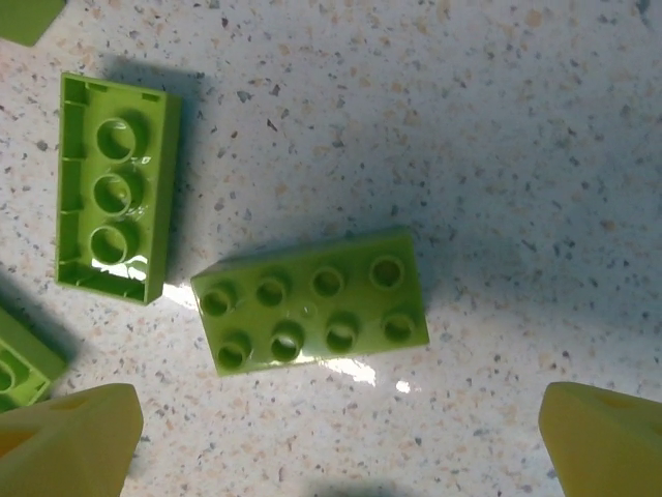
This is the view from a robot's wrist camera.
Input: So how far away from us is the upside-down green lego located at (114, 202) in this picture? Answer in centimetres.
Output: about 12.4 cm
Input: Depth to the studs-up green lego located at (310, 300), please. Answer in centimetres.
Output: about 11.3 cm
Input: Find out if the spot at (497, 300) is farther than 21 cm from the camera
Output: no
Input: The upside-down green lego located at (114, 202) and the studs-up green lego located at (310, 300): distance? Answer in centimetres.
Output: about 6.8 cm
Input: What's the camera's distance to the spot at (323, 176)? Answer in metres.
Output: about 0.124 m
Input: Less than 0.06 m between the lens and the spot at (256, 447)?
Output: no
